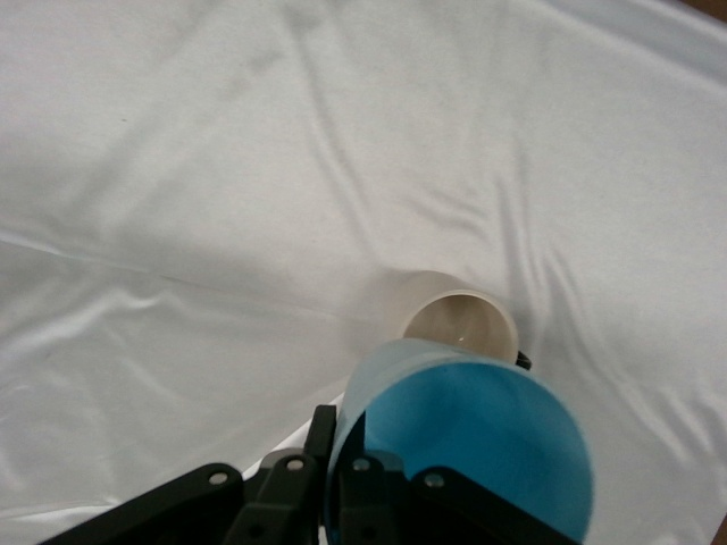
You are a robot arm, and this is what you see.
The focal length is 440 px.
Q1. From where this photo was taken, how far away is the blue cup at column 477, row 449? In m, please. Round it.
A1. 0.19 m

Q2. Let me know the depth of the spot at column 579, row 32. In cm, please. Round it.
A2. 37 cm

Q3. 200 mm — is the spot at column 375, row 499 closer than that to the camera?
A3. yes

